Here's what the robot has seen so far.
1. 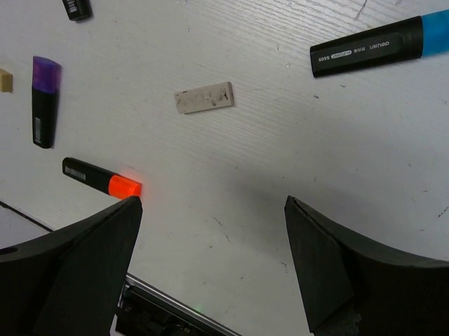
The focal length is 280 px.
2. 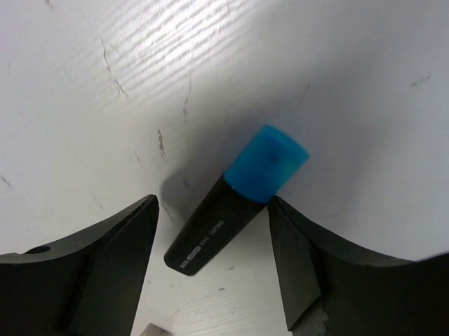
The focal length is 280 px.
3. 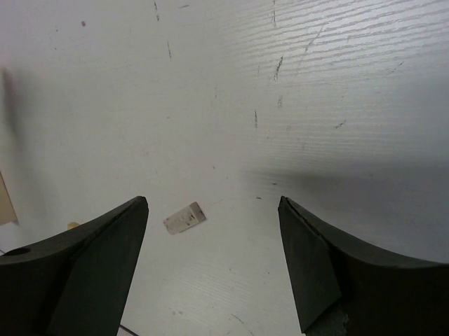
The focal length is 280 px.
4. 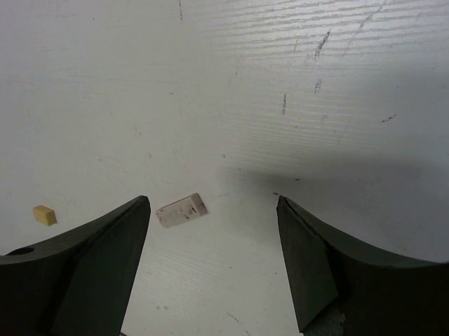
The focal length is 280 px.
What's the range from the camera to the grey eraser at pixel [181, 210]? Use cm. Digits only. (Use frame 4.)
25.7
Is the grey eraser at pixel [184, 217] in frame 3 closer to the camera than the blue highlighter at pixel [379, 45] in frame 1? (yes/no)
no
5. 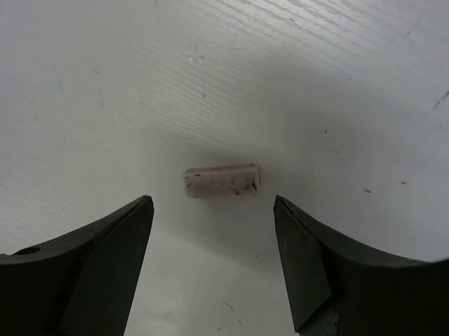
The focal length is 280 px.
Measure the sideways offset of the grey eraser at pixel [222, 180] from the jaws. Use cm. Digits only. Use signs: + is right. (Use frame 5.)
0.5
